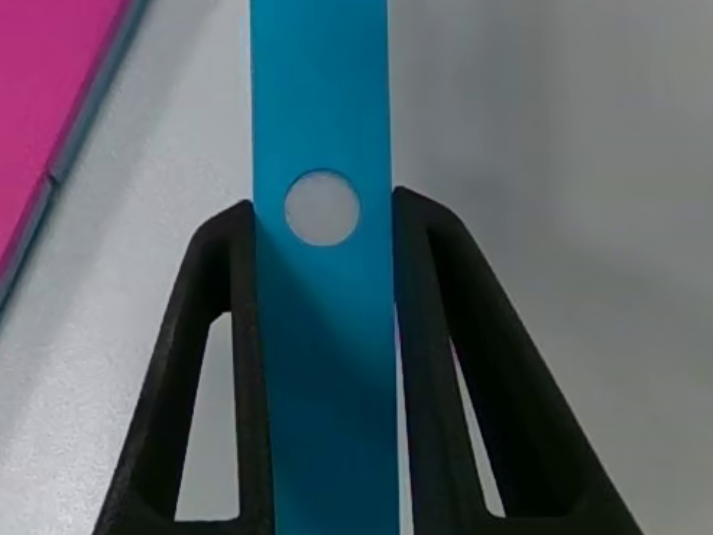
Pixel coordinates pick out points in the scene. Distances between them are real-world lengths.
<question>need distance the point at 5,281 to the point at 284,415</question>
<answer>The Euclidean distance from the point at 5,281 to the point at 284,415 measures 5.6 centimeters.</answer>
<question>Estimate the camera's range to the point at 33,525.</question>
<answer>The point at 33,525 sits 15.1 centimeters from the camera.</answer>
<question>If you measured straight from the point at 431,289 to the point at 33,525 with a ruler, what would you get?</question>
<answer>Straight-line distance, the point at 431,289 to the point at 33,525: 8.3 centimeters.</answer>
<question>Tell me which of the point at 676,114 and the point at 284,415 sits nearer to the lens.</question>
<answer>Between the point at 676,114 and the point at 284,415, the one more in the foreground is the point at 284,415.</answer>
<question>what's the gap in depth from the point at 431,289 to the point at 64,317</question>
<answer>The front-to-back separation from the point at 431,289 back to the point at 64,317 is 4.0 centimeters.</answer>
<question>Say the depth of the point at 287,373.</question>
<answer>Judging by eye, the point at 287,373 is 12.4 centimeters from the camera.</answer>
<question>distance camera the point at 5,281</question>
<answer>The estimated depth of the point at 5,281 from the camera is 14.8 centimeters.</answer>
